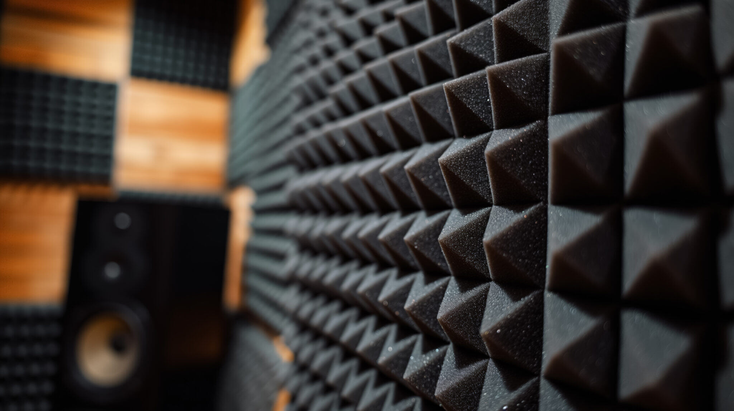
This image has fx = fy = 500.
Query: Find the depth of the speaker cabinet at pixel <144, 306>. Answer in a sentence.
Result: The distance between the camera and the speaker cabinet at pixel <144, 306> comes out to 84.9 cm.
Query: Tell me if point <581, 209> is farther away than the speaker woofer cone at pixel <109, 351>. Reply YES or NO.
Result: NO
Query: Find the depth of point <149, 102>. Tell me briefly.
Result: Point <149, 102> appears at a camera distance of 117.0 cm.
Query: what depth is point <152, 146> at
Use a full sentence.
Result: The distance between the camera and point <152, 146> comes out to 116.3 cm.
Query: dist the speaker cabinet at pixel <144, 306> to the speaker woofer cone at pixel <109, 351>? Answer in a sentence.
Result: A string stretched from the speaker cabinet at pixel <144, 306> to the speaker woofer cone at pixel <109, 351> would measure 9.6 cm.
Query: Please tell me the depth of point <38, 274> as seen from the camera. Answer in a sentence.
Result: From where the picture was taken, point <38, 274> is about 104.4 cm away.
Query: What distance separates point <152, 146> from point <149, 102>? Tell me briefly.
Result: From point <152, 146> to point <149, 102> it is 10.7 cm.
